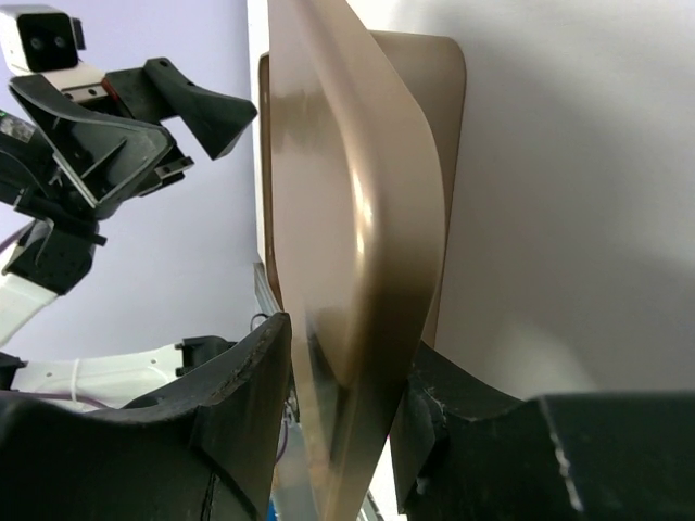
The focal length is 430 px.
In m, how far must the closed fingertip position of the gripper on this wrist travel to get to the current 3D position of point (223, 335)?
0.84

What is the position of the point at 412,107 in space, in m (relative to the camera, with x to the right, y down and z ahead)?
(0.012, -0.031, 0.084)

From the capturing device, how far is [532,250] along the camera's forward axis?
15.3cm

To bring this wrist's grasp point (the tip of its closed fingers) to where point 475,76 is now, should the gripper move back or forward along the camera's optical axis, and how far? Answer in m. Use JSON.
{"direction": "forward", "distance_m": 0.024}

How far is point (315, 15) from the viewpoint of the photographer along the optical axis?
0.11 m

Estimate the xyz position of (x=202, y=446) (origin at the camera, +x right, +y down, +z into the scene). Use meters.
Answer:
(-0.021, 0.027, 0.062)

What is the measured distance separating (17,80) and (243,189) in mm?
533

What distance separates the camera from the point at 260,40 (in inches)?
24.28

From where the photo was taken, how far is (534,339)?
0.16m

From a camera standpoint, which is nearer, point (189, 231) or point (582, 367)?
point (582, 367)

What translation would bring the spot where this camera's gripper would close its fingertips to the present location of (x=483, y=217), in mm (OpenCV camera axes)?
(61, -38, 29)

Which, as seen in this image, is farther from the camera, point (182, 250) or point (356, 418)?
point (182, 250)

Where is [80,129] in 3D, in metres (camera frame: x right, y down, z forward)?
(-0.192, -0.096, 0.303)

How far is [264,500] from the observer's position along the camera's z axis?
4.04 inches

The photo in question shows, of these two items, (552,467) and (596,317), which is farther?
(596,317)

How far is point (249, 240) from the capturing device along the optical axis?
0.87 metres

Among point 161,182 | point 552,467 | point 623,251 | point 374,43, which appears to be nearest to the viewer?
point 552,467

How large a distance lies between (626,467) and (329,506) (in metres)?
0.13

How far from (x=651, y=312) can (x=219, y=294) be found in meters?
0.86

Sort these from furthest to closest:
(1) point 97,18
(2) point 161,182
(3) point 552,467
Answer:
(1) point 97,18
(2) point 161,182
(3) point 552,467

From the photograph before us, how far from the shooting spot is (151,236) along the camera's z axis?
804mm

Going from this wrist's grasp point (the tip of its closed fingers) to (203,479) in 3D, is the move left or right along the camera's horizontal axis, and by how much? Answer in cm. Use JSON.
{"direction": "left", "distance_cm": 1.6}

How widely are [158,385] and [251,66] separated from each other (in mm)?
533

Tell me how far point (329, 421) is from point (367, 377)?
0.04 meters

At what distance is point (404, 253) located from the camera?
76 mm

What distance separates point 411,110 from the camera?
0.275 ft

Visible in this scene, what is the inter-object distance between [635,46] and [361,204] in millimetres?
92
